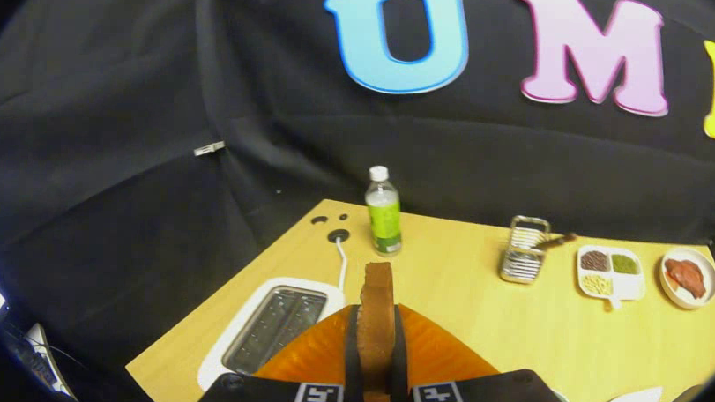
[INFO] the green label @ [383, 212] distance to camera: 55.0 cm.
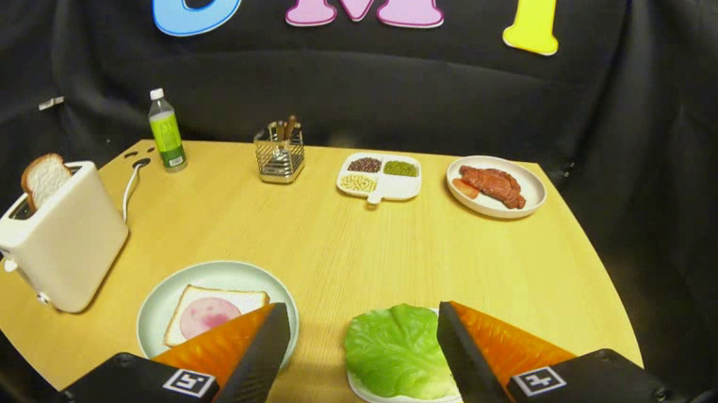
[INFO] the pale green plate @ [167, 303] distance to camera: 31.0 cm.
